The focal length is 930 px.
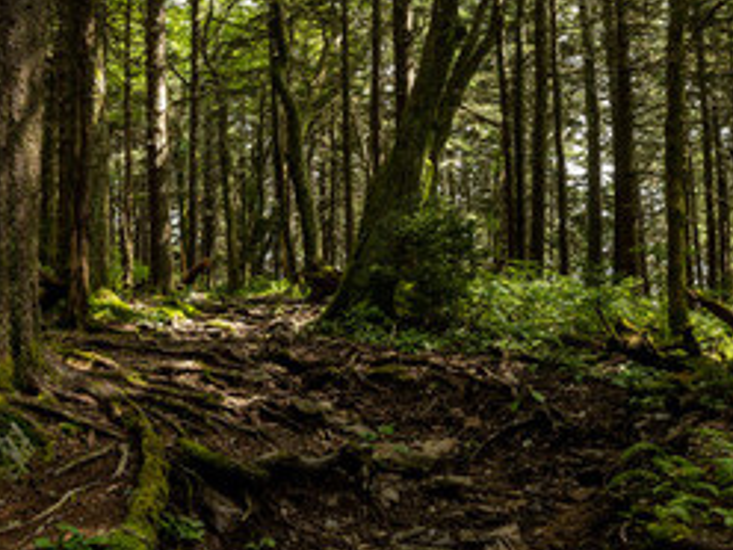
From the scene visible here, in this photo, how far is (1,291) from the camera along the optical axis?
25.0 feet

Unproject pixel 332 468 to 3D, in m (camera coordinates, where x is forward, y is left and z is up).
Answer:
(7.98, 0.29, -1.65)

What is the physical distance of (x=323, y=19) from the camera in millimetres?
20919

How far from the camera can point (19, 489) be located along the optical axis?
660cm

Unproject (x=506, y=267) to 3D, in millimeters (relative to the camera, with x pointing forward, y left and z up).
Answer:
(17626, -2667, 144)

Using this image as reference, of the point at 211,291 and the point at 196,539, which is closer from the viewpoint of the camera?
the point at 196,539

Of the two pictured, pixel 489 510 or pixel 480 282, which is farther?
pixel 480 282

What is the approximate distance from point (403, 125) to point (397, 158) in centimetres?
54

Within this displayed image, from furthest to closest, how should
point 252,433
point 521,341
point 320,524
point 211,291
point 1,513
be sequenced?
point 211,291 > point 521,341 > point 252,433 > point 320,524 > point 1,513

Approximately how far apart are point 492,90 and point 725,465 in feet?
77.0

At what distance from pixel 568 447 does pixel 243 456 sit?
3.09m

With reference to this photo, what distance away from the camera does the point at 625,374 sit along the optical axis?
33.6ft

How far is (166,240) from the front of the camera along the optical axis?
1897cm

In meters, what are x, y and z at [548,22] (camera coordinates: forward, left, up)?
(20.60, -4.04, 5.61)

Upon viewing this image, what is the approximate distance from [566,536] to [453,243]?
6235mm

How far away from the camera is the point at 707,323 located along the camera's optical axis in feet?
43.4

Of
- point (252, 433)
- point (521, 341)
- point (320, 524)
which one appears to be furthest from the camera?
point (521, 341)

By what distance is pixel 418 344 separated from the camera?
472 inches

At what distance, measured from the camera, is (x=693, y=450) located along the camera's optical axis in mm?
7707

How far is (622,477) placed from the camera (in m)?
7.28

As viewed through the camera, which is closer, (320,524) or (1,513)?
(1,513)

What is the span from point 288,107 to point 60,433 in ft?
45.6

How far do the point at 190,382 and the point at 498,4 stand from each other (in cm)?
819
